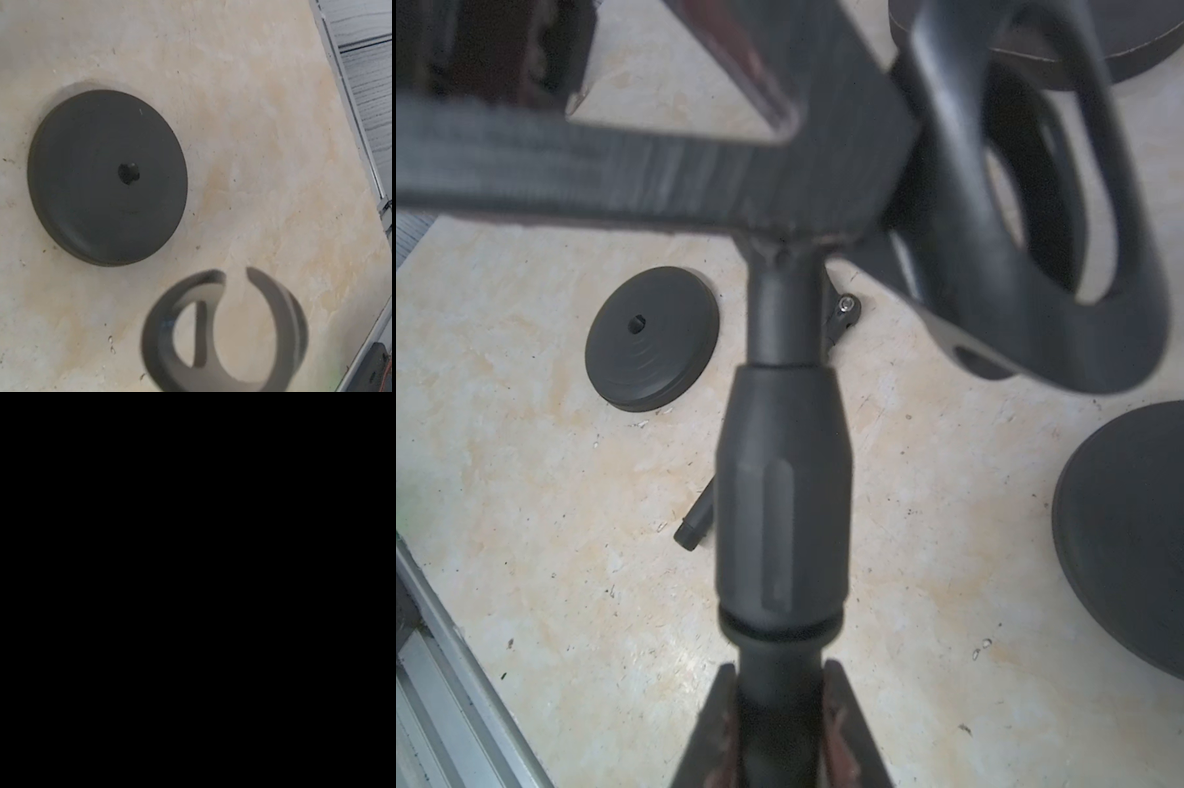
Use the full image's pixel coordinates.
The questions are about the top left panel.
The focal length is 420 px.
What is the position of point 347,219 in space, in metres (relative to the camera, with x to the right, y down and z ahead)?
(0.180, 0.027, 0.480)

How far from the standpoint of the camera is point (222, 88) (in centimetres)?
37.6

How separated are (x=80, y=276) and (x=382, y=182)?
1.495 feet

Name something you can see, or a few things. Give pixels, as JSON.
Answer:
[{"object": "black microphone clip", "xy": [225, 383]}]

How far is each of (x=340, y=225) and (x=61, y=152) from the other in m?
0.329

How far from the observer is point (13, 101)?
26.4 centimetres

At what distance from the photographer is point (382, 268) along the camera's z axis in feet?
1.700

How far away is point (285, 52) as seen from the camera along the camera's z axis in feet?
1.437

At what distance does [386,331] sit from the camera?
1.624ft

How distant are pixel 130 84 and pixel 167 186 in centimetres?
7.9

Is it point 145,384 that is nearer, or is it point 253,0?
point 145,384

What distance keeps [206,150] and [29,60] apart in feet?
0.497

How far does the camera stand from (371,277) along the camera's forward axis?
500mm

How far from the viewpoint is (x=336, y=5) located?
0.548 m

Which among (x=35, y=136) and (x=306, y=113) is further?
(x=306, y=113)

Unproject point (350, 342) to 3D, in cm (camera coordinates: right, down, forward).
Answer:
(17.4, 15.2, 45.8)

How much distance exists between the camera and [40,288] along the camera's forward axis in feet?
0.864

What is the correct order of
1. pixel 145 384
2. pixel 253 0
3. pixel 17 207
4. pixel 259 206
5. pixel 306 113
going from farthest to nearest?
1. pixel 306 113
2. pixel 253 0
3. pixel 259 206
4. pixel 145 384
5. pixel 17 207
